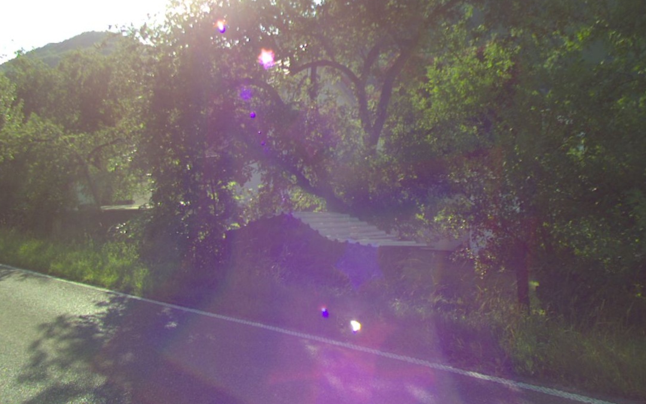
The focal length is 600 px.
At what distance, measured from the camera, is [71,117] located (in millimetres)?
23308

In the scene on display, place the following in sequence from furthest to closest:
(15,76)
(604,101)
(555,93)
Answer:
(15,76) → (555,93) → (604,101)

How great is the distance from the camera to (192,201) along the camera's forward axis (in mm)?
10753

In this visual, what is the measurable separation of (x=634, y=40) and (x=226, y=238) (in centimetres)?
687

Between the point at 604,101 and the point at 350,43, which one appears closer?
the point at 604,101

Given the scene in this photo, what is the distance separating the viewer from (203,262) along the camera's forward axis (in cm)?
1003

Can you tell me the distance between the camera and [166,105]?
9532 mm

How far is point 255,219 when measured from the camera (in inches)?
427

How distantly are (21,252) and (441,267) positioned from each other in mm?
10567

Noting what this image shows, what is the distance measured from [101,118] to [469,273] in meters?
13.8

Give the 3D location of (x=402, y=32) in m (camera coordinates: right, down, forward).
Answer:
(1.34, -2.83, 10.28)

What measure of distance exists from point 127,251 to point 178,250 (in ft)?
8.00

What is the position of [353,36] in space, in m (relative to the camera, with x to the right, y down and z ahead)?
(0.55, -3.01, 11.10)

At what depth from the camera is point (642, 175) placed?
5.68 m

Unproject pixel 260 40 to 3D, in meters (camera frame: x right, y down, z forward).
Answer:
(-1.02, -2.53, 9.48)

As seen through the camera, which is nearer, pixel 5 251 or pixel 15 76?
pixel 5 251

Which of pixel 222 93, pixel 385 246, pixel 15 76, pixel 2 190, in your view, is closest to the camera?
pixel 385 246

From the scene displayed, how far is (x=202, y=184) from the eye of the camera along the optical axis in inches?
414

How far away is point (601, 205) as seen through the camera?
6137mm

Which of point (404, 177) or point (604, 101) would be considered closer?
point (604, 101)

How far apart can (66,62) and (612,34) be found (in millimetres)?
19771

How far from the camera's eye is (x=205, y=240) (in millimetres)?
10518

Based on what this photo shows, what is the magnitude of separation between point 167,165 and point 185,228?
1077 millimetres
